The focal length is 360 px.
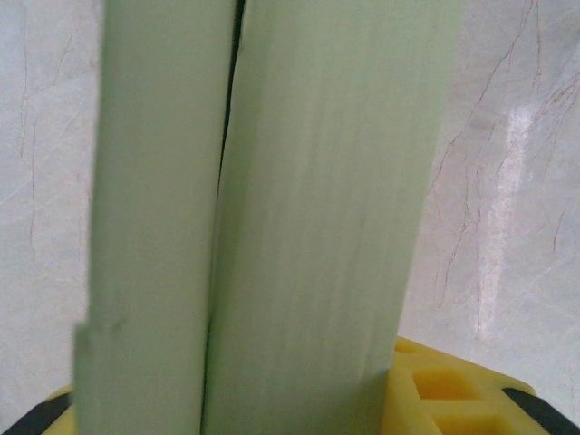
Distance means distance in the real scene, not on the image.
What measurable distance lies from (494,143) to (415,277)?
0.07m

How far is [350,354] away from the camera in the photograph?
0.204 ft

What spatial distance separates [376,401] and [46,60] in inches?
8.34

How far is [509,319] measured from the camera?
0.16 metres

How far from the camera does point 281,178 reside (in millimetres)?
56

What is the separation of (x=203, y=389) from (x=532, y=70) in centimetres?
18.3

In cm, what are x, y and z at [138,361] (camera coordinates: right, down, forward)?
(-2.0, 2.0, 4.8)

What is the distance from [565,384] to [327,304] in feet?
0.55

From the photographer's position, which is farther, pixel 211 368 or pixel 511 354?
pixel 511 354

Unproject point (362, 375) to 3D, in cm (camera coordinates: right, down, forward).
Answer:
(1.5, 2.9, 6.6)

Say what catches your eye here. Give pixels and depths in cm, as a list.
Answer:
- paper box (308, 218): 5.8 cm

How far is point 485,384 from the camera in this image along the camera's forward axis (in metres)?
0.06

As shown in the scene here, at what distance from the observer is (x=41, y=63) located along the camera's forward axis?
179 millimetres

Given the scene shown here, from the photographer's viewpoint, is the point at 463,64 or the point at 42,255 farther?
the point at 42,255

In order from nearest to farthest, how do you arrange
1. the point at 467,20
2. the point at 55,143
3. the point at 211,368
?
the point at 211,368, the point at 467,20, the point at 55,143

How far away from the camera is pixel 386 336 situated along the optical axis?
0.06 metres

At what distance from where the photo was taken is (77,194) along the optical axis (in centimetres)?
17.9

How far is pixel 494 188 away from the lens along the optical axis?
0.16 m
